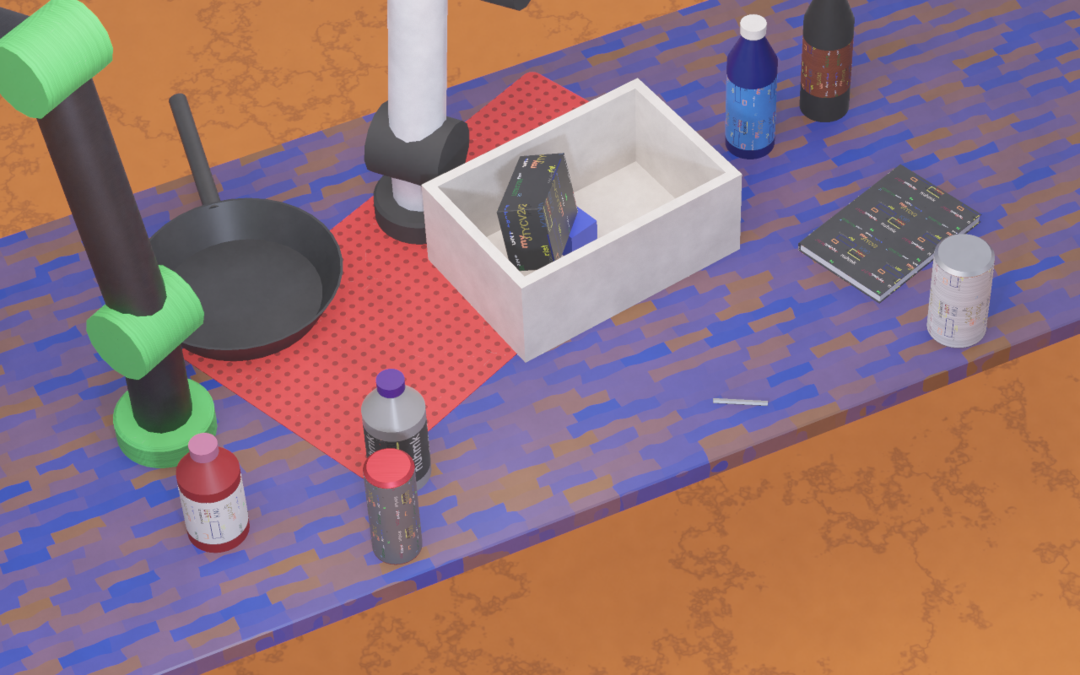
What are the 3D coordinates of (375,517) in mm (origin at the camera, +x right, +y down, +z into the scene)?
(-169, 186, 2891)

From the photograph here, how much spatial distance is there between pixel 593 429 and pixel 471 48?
1.45m

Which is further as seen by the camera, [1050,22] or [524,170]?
[1050,22]

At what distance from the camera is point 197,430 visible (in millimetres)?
3034

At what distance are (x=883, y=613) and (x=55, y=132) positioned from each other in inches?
54.59

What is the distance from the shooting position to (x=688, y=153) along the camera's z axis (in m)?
3.21

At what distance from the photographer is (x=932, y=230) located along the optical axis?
3.23 m

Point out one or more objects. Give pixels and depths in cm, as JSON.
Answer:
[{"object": "book", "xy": [888, 233], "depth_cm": 323.4}]

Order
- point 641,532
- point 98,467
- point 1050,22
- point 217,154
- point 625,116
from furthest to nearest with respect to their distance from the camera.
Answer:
point 217,154 > point 641,532 > point 1050,22 > point 625,116 > point 98,467

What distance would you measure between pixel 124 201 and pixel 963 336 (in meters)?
0.94

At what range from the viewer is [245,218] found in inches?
128.52

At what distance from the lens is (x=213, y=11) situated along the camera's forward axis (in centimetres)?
447.6

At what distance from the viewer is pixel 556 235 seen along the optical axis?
10.275ft

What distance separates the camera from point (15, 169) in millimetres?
4243

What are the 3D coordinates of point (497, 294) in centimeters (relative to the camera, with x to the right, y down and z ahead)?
(-4.7, -4.7, 311.1)

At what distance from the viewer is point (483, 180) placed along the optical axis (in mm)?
3196

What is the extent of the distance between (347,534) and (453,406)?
0.21 m

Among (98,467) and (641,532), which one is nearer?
(98,467)
